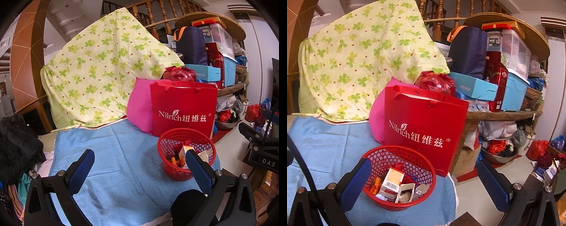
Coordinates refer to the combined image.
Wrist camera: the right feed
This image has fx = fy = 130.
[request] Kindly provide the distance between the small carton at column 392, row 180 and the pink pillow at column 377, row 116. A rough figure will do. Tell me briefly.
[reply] Approximately 0.44 m.
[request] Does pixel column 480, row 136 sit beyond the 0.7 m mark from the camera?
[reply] Yes
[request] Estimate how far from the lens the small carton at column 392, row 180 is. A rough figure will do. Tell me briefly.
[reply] Depth: 0.31 m.
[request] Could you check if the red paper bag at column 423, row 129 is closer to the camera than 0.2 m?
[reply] No
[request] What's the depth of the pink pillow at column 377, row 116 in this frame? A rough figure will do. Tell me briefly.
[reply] Maybe 0.68 m.
